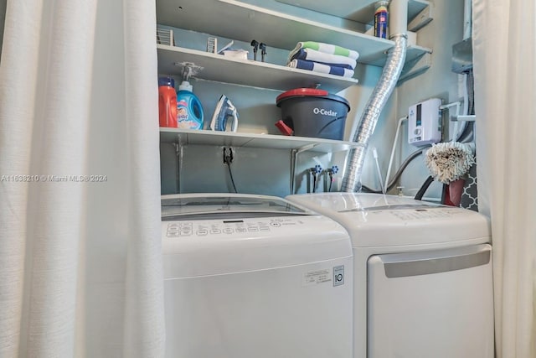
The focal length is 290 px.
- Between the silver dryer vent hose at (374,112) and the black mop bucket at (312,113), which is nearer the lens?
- the black mop bucket
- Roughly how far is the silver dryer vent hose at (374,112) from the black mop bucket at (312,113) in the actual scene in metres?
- roughly 0.47 metres
